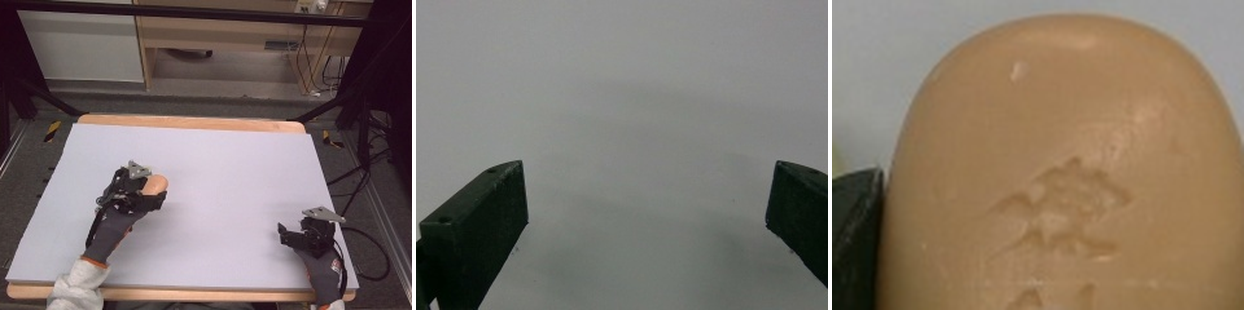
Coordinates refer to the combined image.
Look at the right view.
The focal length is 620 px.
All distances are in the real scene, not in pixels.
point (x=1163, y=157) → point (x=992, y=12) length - 18.3 cm
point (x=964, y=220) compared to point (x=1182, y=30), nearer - point (x=964, y=220)
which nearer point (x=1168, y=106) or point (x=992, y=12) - point (x=1168, y=106)
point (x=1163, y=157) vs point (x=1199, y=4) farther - point (x=1199, y=4)
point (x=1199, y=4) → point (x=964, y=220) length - 20.8 cm
